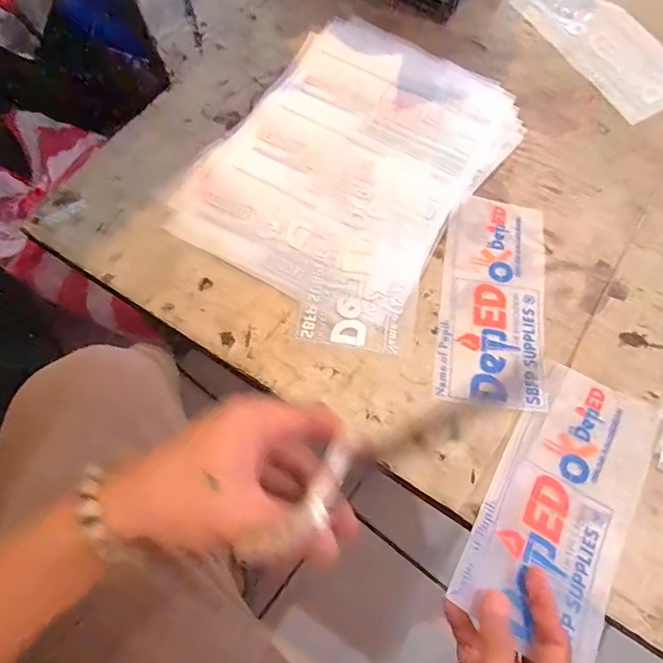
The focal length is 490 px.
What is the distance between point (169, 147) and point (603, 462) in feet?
1.79

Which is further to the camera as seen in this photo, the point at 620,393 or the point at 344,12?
the point at 344,12

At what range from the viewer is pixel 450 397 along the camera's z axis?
17.32 inches

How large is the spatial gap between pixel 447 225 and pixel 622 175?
21.2 cm

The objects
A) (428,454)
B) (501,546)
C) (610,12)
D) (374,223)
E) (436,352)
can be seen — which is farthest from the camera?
(610,12)

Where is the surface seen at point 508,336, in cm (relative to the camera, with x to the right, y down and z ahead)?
(17.1, 0.4, 46.5)

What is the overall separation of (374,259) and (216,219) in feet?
0.57

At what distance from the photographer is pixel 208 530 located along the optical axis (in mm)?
263

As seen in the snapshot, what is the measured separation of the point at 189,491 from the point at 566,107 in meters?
0.59

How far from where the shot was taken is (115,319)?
2.492ft

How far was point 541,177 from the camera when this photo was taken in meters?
0.54

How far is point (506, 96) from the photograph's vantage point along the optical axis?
0.59 metres

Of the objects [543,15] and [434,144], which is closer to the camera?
[434,144]

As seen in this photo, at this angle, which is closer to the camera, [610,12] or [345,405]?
[345,405]

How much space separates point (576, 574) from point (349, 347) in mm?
259

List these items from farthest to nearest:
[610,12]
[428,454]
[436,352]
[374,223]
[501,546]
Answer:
[610,12] → [374,223] → [436,352] → [428,454] → [501,546]

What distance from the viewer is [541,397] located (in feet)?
1.42

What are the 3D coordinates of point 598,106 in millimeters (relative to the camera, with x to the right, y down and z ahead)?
(318, -267, 566)

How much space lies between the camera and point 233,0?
2.217 ft

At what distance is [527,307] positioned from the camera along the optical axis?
1.579 ft

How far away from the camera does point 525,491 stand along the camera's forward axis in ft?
1.28

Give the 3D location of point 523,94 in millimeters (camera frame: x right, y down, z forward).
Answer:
(235, -289, 584)

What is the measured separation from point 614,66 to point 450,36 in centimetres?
20.6
